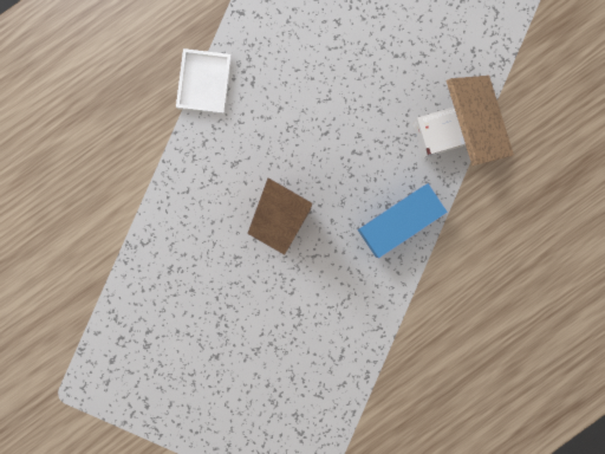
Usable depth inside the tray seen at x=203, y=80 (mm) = 8
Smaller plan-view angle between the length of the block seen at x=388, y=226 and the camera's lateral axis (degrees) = 34
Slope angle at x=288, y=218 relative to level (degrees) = 64
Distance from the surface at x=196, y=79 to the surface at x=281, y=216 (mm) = 207
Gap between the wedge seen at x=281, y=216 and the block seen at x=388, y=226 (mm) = 60
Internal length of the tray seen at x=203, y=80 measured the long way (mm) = 62
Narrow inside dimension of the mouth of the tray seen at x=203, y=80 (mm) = 49
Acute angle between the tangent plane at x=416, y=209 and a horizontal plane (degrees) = 0
